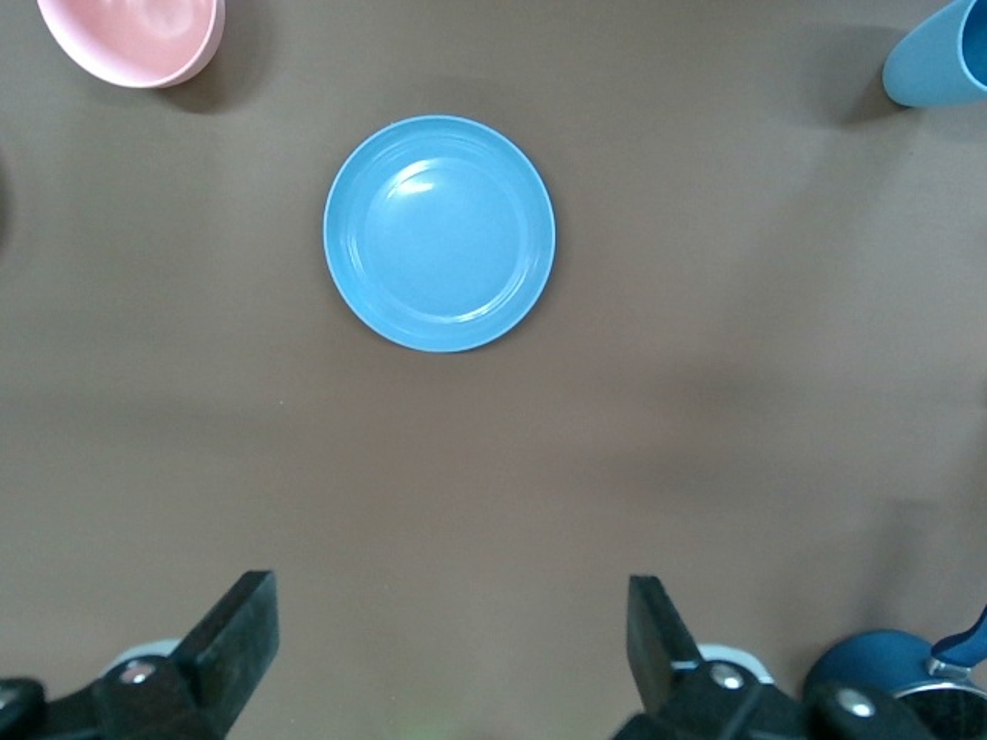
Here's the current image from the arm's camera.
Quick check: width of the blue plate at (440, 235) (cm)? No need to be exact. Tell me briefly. Side to side, the width of the blue plate at (440, 235) is about 20cm.
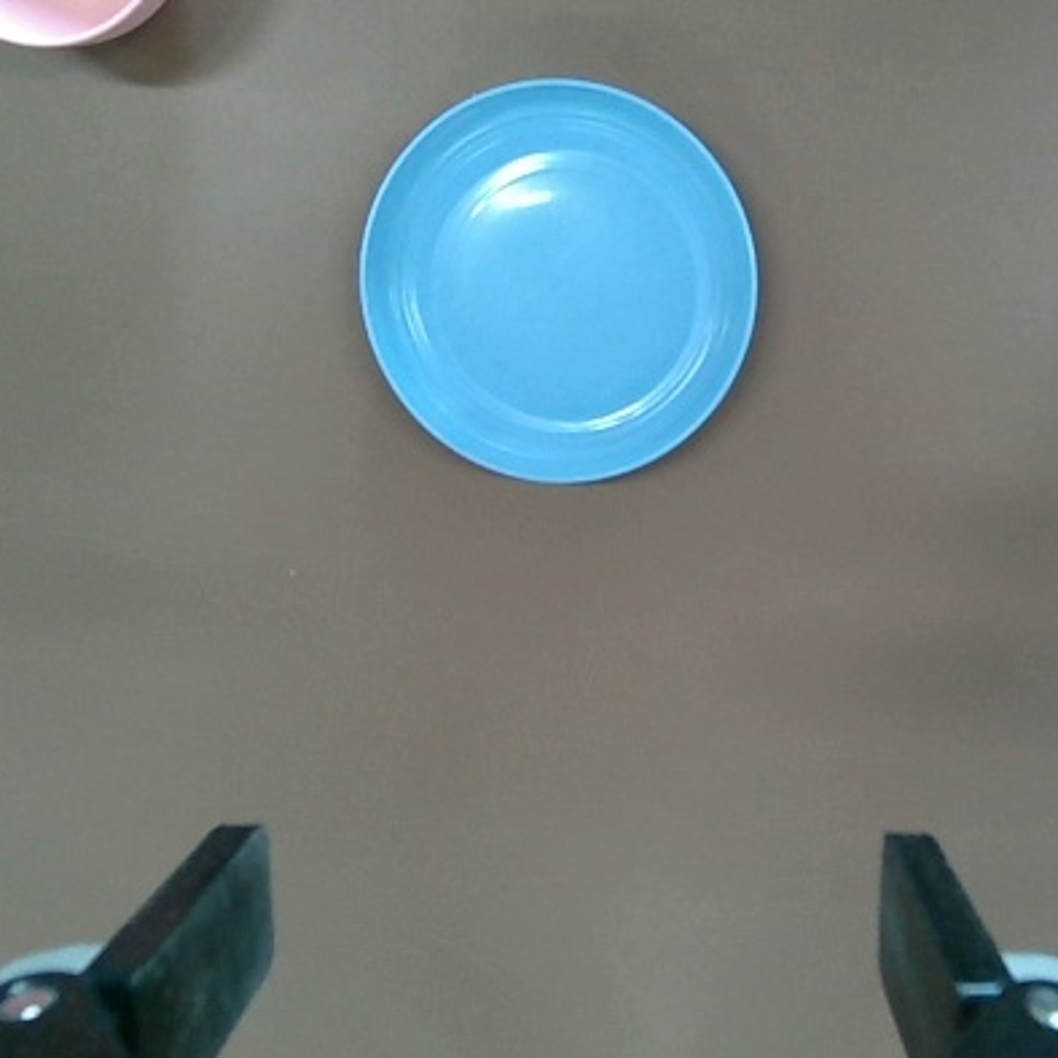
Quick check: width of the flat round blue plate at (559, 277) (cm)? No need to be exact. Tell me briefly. Side to side, the width of the flat round blue plate at (559, 277) is about 20cm.
